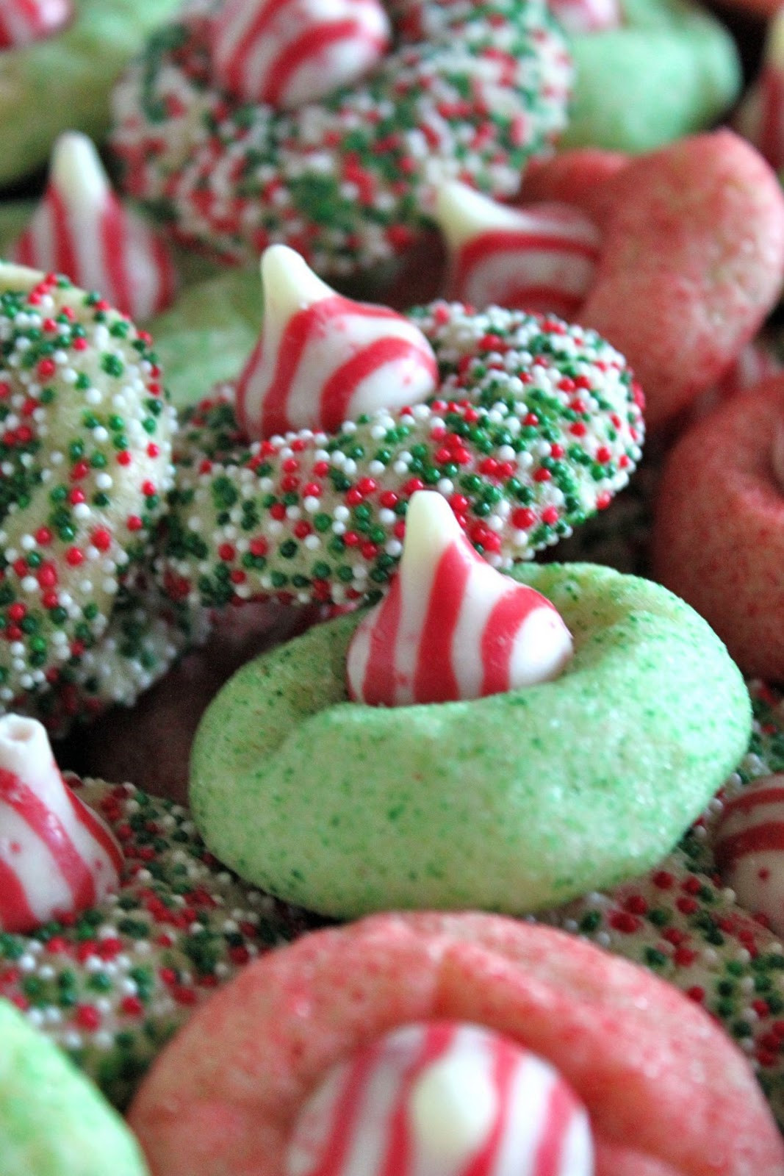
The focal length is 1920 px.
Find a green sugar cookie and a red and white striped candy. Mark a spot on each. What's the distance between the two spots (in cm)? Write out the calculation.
Green sugar cookie: at (472, 762), depth ~ 16.6 cm
Red and white striped candy: at (452, 622), depth ~ 17.7 cm
Offset in the image plane ~ 1.2 cm
Depth offset = 17.7 - 16.6 = 1.1 cm
Distance = sqrt(offset in the image plane**2 + depth offset**2) = sqrt(1.2**2 + 1.1**2) = 1.6 cm
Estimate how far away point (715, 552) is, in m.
0.21
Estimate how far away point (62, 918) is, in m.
0.17
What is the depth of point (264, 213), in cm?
23.5
